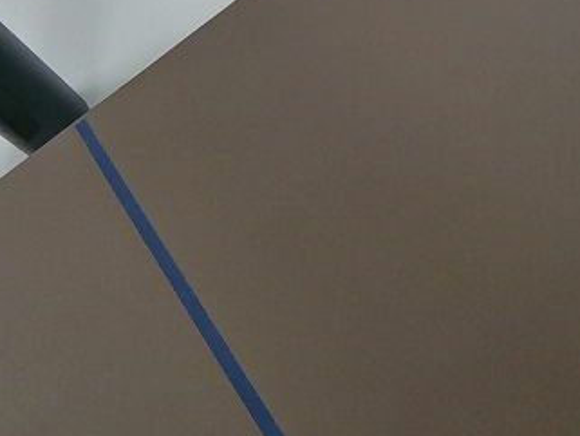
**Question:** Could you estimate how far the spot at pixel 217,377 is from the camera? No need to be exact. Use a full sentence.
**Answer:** The depth of the spot at pixel 217,377 is 53 cm.

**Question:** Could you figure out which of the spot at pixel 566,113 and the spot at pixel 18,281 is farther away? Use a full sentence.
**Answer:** Measured from the camera, the farther of the spot at pixel 566,113 and the spot at pixel 18,281 is the spot at pixel 18,281.

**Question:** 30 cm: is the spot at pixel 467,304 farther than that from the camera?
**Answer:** Yes

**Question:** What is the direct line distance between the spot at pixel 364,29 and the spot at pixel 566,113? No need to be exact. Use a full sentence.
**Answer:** The actual distance between the spot at pixel 364,29 and the spot at pixel 566,113 is close to 16 cm.

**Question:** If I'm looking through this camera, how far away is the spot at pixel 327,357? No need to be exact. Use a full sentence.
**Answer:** In this image, the depth of the spot at pixel 327,357 is roughly 51 cm.

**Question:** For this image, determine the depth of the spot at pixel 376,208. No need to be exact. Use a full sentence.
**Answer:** The depth at the spot at pixel 376,208 is 54 cm.

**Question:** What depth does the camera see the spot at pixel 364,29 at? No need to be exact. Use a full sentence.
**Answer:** The camera is separated from the spot at pixel 364,29 by 59 cm.

